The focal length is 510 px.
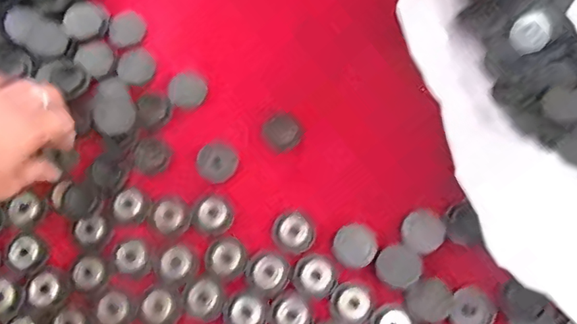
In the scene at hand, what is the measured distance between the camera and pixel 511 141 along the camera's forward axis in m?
0.419

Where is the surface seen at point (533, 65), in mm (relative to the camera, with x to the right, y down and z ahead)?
(205, -81, 427)

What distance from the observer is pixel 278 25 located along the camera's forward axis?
45.7 cm

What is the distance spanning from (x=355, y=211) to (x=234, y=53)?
0.177m

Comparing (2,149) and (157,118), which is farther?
(157,118)

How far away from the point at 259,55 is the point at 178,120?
0.297 feet

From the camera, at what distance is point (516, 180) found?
1.306ft

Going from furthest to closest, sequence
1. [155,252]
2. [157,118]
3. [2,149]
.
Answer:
[157,118] → [155,252] → [2,149]

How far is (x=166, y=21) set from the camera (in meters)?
0.468

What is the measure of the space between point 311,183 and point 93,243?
177 mm

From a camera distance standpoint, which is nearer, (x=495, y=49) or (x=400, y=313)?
(x=400, y=313)

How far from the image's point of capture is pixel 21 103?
0.373 m

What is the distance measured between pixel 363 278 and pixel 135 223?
0.182m

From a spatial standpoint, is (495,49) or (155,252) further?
(495,49)

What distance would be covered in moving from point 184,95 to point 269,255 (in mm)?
156

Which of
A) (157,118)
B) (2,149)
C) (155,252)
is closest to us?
(2,149)

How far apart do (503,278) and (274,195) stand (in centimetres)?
18.6

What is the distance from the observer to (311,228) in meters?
0.400

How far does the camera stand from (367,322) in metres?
0.379

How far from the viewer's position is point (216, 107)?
0.437 metres

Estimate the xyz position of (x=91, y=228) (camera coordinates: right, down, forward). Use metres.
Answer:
(-0.154, 0.052, 0.401)

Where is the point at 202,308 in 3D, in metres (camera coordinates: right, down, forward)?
(-0.064, 0.109, 0.381)

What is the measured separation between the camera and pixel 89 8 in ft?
1.490
